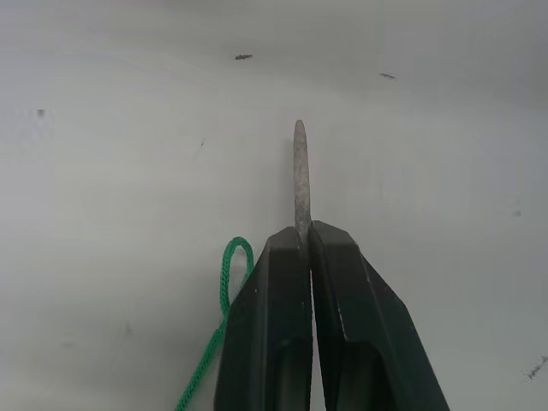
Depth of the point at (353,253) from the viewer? 2.9 in
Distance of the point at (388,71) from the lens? 5.7 in
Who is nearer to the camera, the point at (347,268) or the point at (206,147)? the point at (347,268)
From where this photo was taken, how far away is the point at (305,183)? 4.1 in
